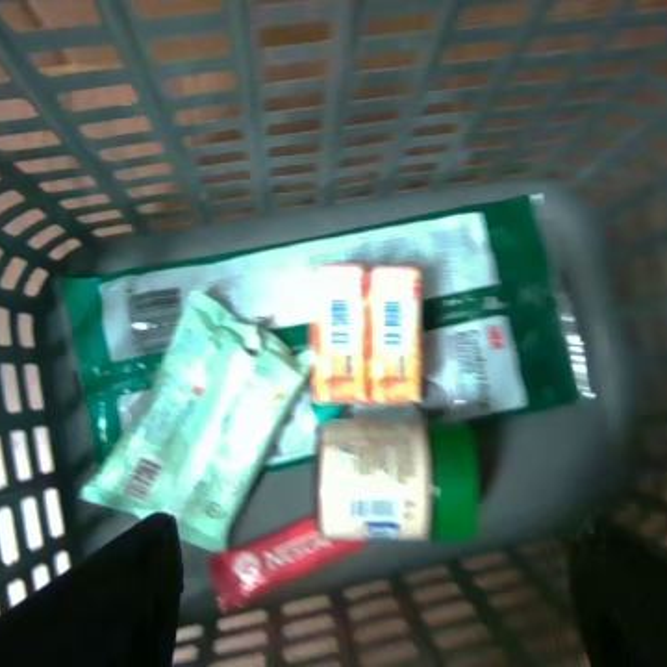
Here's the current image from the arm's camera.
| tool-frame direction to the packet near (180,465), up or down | down |
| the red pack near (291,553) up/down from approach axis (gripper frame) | 20.1 cm down |
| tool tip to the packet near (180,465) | 26.9 cm |
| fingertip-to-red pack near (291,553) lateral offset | 4.8 cm left |
